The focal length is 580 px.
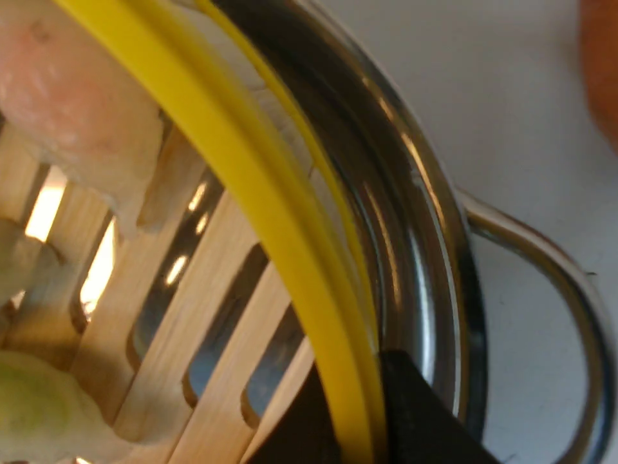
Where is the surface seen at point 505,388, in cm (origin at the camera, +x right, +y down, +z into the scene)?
(7.8, 6.2, 22.8)

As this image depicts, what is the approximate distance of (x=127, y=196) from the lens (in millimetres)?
115

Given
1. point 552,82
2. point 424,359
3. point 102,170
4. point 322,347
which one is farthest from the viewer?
point 552,82

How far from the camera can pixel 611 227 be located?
21.4cm

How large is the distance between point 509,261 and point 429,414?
0.488 ft

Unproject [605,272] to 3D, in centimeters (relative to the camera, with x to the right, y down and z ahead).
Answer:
(11.2, 1.5, 21.6)

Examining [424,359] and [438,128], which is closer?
[424,359]

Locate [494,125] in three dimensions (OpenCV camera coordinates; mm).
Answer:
(71, -41, 221)

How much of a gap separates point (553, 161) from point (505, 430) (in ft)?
0.353

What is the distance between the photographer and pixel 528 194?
0.220 meters

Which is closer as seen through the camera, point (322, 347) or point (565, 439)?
point (322, 347)

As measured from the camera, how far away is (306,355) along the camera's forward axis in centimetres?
11.9

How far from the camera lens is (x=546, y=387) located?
224 millimetres

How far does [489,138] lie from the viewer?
222 mm

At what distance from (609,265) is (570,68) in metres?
0.075

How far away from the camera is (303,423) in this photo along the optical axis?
0.086 metres

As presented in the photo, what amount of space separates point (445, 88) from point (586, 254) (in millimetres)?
83

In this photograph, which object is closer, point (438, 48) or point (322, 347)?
point (322, 347)

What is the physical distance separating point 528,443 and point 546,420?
0.039 ft

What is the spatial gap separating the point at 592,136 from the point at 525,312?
0.232 feet

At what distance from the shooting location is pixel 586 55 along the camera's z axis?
183 mm

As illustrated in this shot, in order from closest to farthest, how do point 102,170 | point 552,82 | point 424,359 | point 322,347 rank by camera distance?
point 322,347 → point 102,170 → point 424,359 → point 552,82

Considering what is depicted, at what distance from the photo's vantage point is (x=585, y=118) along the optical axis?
0.214m
